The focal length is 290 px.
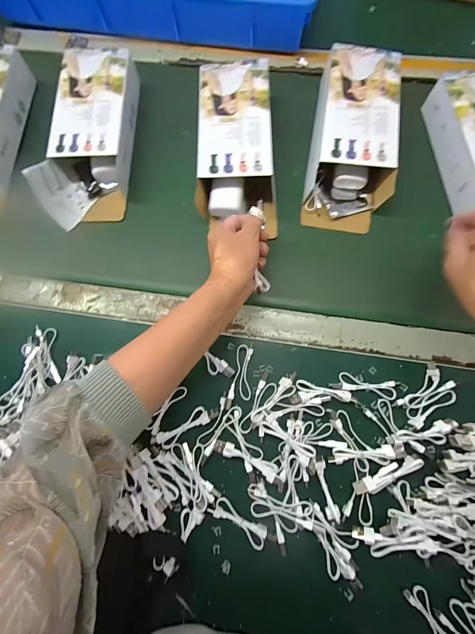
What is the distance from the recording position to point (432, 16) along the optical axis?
1.575 ft

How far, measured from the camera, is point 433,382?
0.33m

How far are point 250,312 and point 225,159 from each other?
202 millimetres

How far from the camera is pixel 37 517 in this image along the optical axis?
0.597 feet

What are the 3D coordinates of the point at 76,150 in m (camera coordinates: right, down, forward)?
(-0.217, -0.224, 0.384)

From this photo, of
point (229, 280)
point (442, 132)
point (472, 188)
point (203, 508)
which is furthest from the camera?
point (442, 132)

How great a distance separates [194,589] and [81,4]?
85.3 centimetres

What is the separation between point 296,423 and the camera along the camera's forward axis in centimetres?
32.2

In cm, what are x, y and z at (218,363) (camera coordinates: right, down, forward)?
(-2.3, 5.5, 34.1)

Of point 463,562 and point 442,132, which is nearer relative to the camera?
point 463,562

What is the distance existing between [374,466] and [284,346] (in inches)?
6.40

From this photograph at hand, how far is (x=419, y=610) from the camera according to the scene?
0.938 ft

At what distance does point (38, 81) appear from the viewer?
0.46m

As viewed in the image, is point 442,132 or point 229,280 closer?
point 229,280

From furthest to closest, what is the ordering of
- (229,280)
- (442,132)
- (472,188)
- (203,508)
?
(442,132)
(472,188)
(203,508)
(229,280)

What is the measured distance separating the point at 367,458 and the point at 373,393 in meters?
0.07

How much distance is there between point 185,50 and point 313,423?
62.9cm

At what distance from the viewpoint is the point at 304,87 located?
45.4cm

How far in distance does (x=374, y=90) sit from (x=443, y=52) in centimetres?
21.4

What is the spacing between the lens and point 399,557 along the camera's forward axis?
0.980ft

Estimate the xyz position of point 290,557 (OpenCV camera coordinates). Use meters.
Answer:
(0.061, 0.275, 0.327)

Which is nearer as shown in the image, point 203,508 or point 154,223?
point 203,508

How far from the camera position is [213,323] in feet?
0.92
